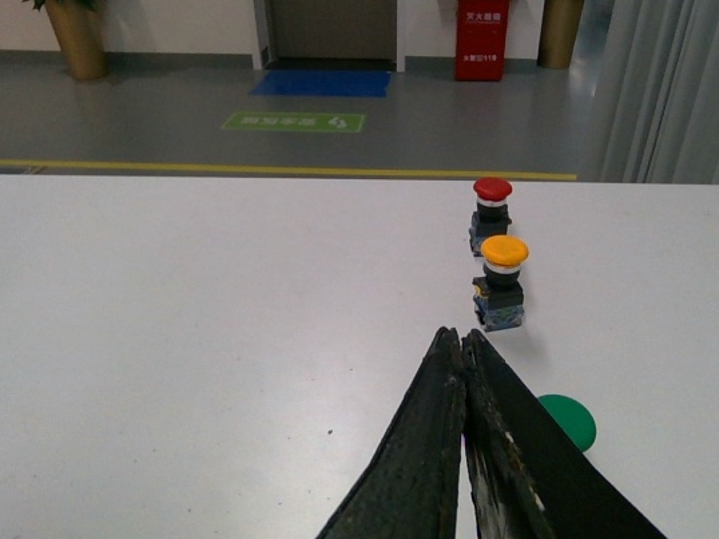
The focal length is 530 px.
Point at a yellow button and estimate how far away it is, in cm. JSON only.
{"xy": [501, 250], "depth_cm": 41.4}
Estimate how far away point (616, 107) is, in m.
1.668
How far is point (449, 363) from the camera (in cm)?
8.7
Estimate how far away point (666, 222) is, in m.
0.601
